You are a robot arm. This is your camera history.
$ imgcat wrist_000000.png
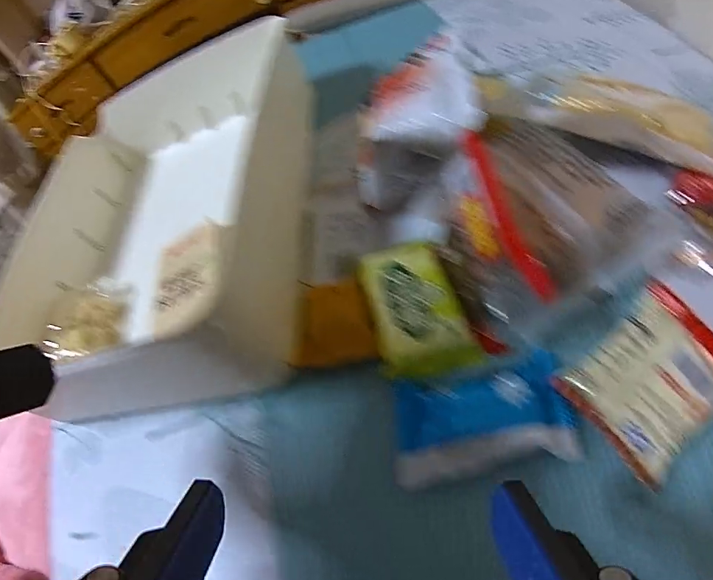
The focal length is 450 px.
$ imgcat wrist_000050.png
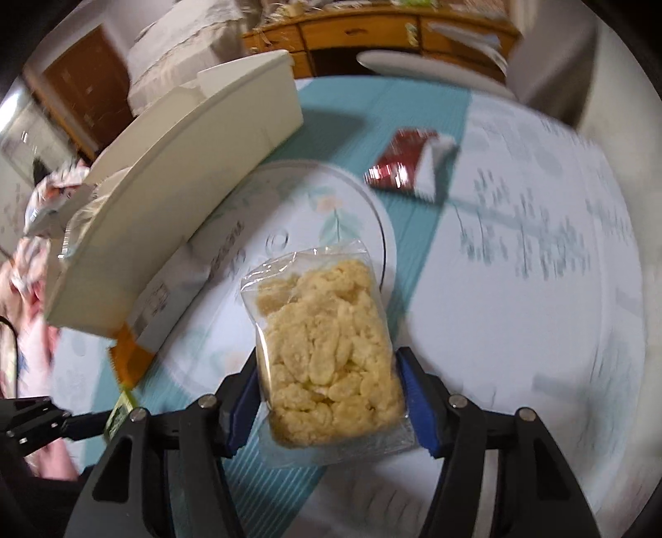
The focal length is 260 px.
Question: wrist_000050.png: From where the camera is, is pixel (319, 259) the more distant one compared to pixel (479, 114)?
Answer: no

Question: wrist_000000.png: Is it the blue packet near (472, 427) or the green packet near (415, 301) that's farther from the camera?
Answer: the green packet

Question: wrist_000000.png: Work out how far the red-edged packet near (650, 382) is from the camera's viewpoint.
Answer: 6.6 in

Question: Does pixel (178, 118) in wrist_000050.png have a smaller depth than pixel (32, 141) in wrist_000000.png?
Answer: yes

